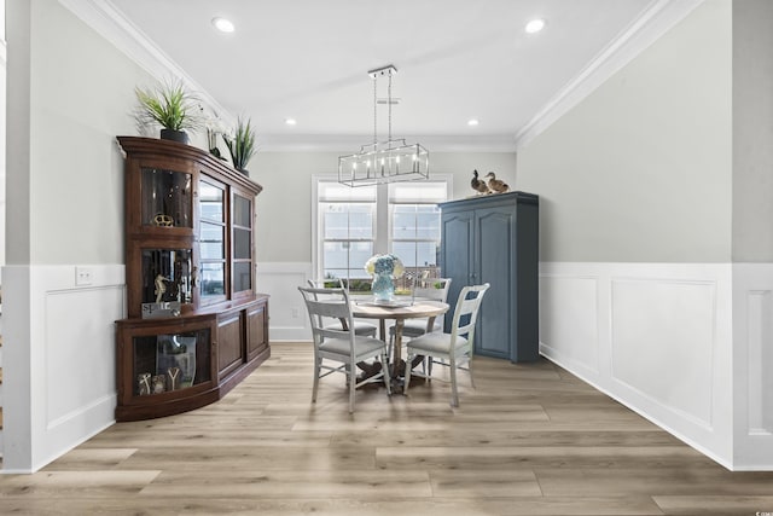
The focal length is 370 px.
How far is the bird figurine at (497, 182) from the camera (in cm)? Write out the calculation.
Opposite edges: (486, 174), (507, 192)
Real size ~ 31.9 cm
Size in pixels = sqrt((507 - 486)**2 + (192 - 174)**2) = 28 px
Distance from the camera = focal length * real size / size in pixels = 370 * 31.9 / 28 = 421.5 cm
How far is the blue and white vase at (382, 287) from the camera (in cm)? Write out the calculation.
Opposite edges: (382, 272), (382, 301)
Real size ~ 26.6 cm
Size in pixels = 301 - 272 = 29 px
Distance from the camera = focal length * real size / size in pixels = 370 * 26.6 / 29 = 339.4 cm
